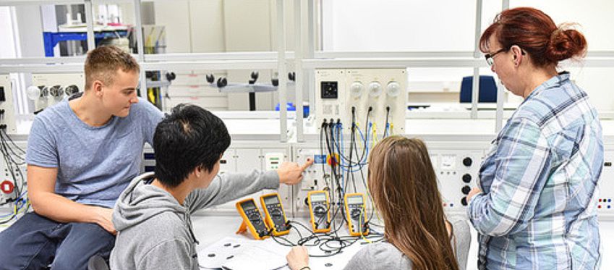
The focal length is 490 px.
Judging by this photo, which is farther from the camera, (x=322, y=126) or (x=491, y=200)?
(x=322, y=126)

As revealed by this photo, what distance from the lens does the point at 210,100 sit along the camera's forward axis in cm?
533

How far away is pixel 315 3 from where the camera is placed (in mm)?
5172

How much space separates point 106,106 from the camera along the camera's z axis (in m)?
1.82

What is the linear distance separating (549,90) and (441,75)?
14.2 feet

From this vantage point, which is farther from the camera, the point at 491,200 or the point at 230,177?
the point at 230,177

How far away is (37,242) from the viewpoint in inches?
68.9

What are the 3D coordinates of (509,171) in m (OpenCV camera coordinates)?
(0.52, 0.09, 1.24)

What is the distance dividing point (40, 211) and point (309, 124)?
1.20 m

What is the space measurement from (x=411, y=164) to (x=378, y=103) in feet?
2.69

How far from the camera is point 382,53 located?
9.48ft

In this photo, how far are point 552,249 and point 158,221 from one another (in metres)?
1.02

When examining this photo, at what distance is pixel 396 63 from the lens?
1.96 meters

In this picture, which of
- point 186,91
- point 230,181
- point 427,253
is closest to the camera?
point 427,253

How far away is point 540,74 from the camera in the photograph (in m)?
1.29

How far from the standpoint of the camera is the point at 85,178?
1.88 metres

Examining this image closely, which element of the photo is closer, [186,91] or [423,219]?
[423,219]

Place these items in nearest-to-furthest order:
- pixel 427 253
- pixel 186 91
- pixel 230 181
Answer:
pixel 427 253
pixel 230 181
pixel 186 91

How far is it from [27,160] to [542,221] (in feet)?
5.77

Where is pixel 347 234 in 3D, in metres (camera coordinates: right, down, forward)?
(0.16, 0.40, 1.94)

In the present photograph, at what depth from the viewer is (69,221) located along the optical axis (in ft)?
5.96

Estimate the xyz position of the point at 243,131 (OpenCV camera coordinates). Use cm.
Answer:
(-29, -2, 223)

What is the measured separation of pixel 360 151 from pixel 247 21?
336 cm
